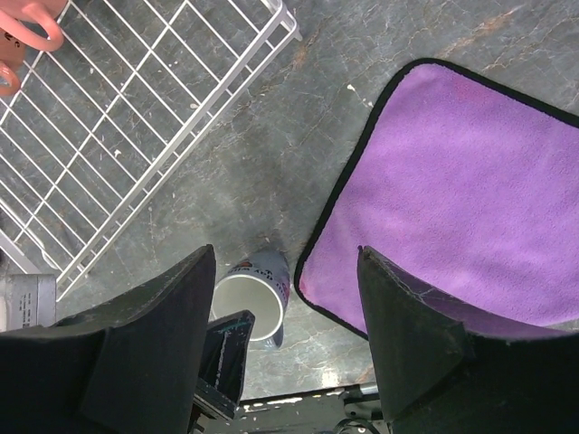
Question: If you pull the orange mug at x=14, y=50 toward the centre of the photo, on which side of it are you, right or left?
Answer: right

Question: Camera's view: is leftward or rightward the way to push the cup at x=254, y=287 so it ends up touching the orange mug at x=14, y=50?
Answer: leftward

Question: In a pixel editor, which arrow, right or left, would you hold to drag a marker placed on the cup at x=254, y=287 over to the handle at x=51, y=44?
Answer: left

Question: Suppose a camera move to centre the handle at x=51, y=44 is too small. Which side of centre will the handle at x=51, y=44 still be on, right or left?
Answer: left

